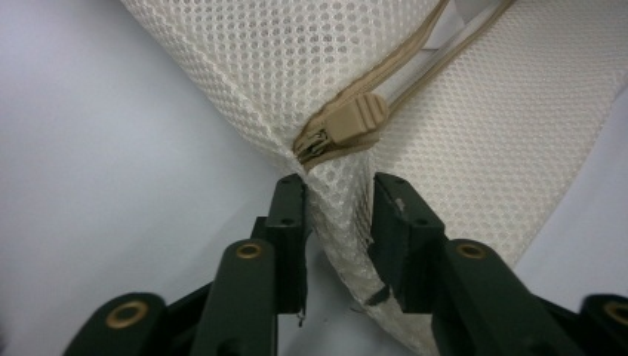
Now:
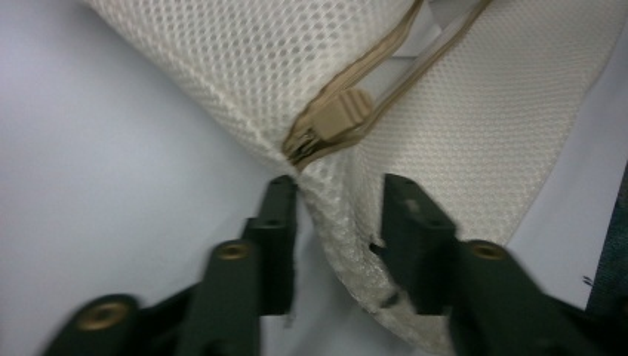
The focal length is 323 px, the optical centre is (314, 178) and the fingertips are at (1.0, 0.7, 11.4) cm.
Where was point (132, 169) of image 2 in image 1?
[141, 158]
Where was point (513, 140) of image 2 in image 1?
[537, 141]
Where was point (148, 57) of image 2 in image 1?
[158, 37]
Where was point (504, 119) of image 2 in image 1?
[528, 118]
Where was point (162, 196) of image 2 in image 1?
[170, 187]
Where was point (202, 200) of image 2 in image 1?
[210, 193]
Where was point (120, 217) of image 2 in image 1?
[130, 208]
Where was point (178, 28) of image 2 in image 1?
[195, 12]
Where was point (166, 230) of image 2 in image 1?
[175, 223]
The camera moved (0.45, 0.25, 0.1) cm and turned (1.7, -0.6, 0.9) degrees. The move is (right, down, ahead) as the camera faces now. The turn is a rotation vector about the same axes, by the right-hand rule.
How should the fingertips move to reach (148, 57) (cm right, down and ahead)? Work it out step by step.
Same point in image 1: (158, 37)
Lens distortion: small
Without the rotation = (158, 37) rotated by (-1.7, 0.6, -0.9) degrees = (162, 51)
Disparity in x = 162 - 148 = 14 px
Pixels from centre = 162 - 314 = -152 px
Depth = (focal length · move right - pixels from centre · move ahead) / disparity = (323 · 0.45 - (-152) · 0.1) / 14 = (145.35 - (-15.2)) / 14 = 160.55 / 14 = 11.5 cm
Right of the camera = (x - centre x) · depth / focal length = (148 - 314) · 11.5 / 323 = -5.9 cm
Down from the camera = (y - centre y) · depth / focal length = (57 - 178) · 11.5 / 323 = -4.3 cm
From the fingertips = (right, down, depth) - fingertips = (-5.9, -4.3, 11.5) - (1.0, 0.7, 11.4) = (-6.9, -5.0, 0.1) cm
Between the fingers? no
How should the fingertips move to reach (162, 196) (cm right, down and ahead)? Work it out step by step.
Same point in image 1: (170, 187)
Lens distortion: small
Without the rotation = (170, 187) rotated by (-1.7, 0.6, -0.9) degrees = (174, 199)
Disparity in x = 174 - 162 = 12 px
Pixels from centre = 174 - 314 = -140 px
Depth = (focal length · move right - pixels from centre · move ahead) / disparity = (323 · 0.45 - (-140) · 0.1) / 12 = (145.35 - (-14)) / 12 = 159.35 / 12 = 13.3 cm
Right of the camera = (x - centre x) · depth / focal length = (162 - 314) · 13.3 / 323 = -6.3 cm
Down from the camera = (y - centre y) · depth / focal length = (196 - 178) · 13.3 / 323 = 0.7 cm
From the fingertips = (right, down, depth) - fingertips = (-6.3, 0.7, 13.3) - (1.0, 0.7, 11.4) = (-7.3, 0.0, 1.9) cm
Between the fingers? no
